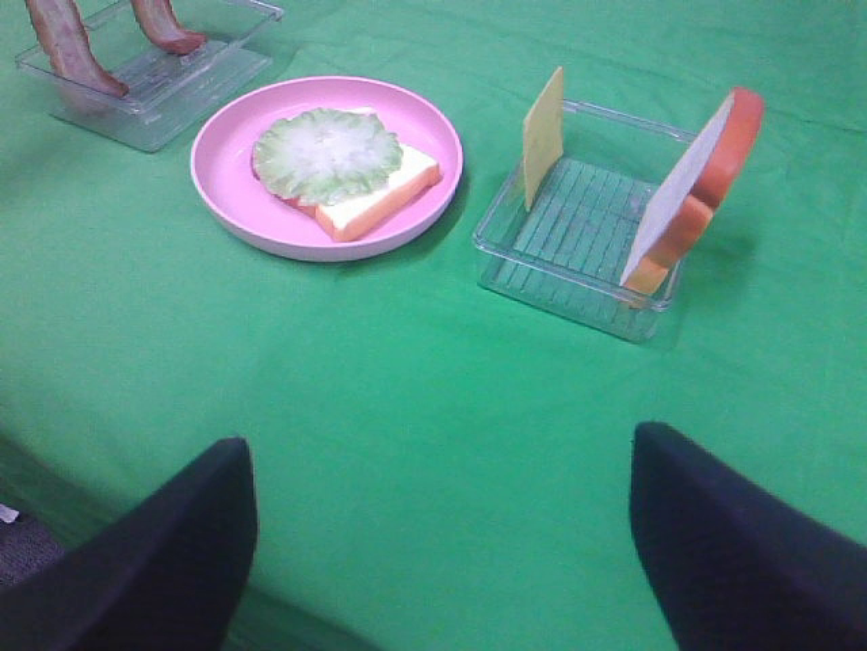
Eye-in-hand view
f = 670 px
<question>Does reaching the plate seen at (278,229) mean moving the hand left or right? Use a full sentence.</question>
<answer>With respect to the fingers, the plate seen at (278,229) is located on the left.</answer>
<question>what's the forward distance to the plate seen at (278,229) from the fingertips along the gripper's pointing direction
Give it in cm. Use a full sentence.</question>
<answer>The gripper's remaining advance to be level with the plate seen at (278,229) is 38.3 centimeters.</answer>
